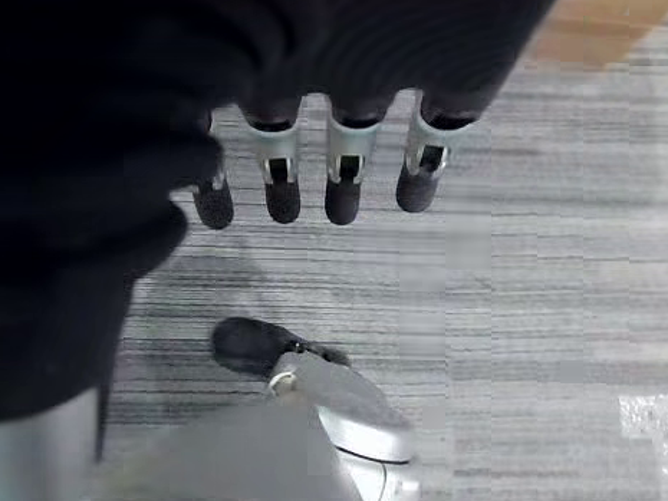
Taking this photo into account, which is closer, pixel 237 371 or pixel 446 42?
pixel 446 42

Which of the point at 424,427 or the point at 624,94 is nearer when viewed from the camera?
the point at 424,427

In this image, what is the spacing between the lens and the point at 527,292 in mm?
632

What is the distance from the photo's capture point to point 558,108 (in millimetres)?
692

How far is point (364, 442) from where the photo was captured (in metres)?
0.27

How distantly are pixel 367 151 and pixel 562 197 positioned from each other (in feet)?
1.89

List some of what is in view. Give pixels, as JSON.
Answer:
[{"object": "floor", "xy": [596, 260]}]

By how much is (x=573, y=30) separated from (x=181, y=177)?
71.1 cm

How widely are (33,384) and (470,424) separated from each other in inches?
23.69

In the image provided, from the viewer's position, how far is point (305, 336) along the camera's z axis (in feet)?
1.88

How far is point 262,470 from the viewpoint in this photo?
16.9cm

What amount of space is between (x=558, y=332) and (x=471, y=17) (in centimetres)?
63.0

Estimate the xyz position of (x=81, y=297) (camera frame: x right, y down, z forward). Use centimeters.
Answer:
(-3.5, 0.6, 5.9)

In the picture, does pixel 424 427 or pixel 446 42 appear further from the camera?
pixel 424 427

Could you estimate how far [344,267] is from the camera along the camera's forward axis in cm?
59.7

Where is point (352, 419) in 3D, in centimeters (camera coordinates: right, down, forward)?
(1.1, 10.5, 27.9)

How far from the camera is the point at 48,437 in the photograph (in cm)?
6.3

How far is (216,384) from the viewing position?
0.53m
